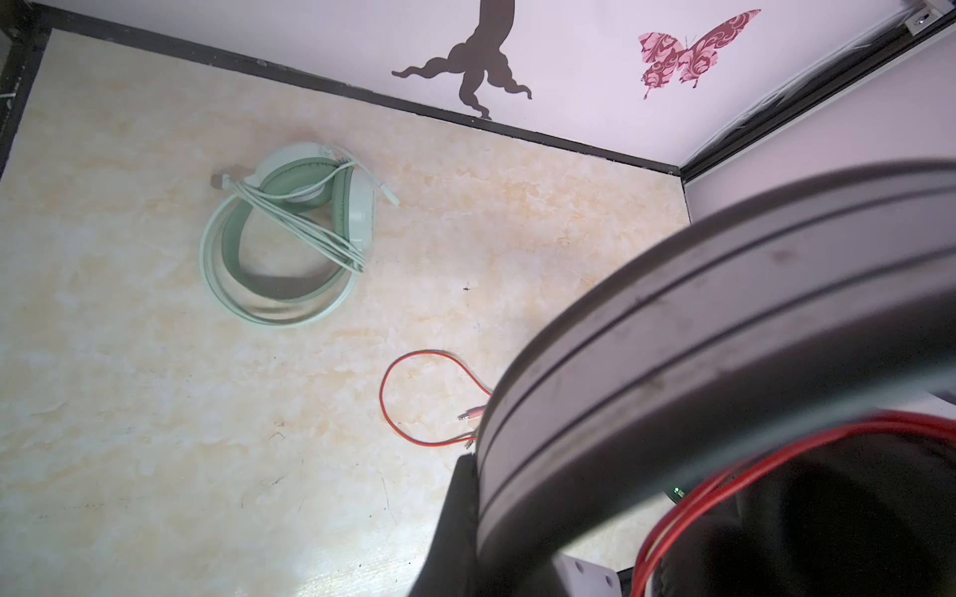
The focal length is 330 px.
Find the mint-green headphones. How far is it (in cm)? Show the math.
Location: (300, 179)
Opposite edges: (239, 316), (329, 146)
Apparent size = √((329 − 239)² + (316 − 146)²) = 192 px
Physical size ≈ 22.5 cm
Distance = focal length × physical size ÷ apparent size = 330 × 22.5 ÷ 192 = 38.7 cm
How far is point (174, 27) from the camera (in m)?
0.464
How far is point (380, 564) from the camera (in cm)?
40.5
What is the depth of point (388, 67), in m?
0.548
